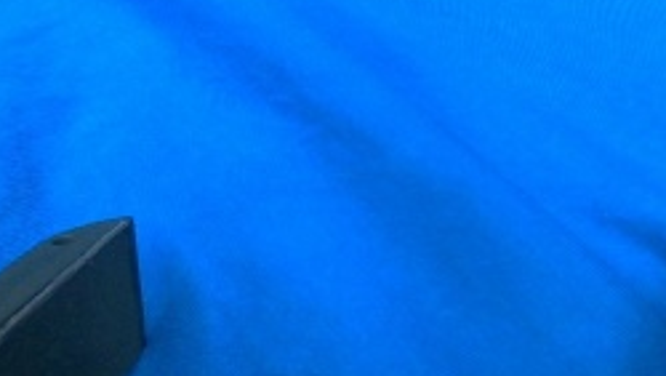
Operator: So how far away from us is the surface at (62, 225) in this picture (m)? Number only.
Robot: 0.094
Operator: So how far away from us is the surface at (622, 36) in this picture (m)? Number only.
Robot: 0.110
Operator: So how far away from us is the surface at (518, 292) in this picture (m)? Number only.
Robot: 0.086
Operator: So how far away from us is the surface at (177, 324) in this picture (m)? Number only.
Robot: 0.087
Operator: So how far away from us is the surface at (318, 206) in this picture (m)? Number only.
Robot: 0.094
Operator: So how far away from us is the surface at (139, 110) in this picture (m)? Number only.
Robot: 0.103
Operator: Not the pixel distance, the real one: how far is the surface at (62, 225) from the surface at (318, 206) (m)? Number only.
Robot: 0.041
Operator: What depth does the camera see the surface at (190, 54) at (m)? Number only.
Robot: 0.109
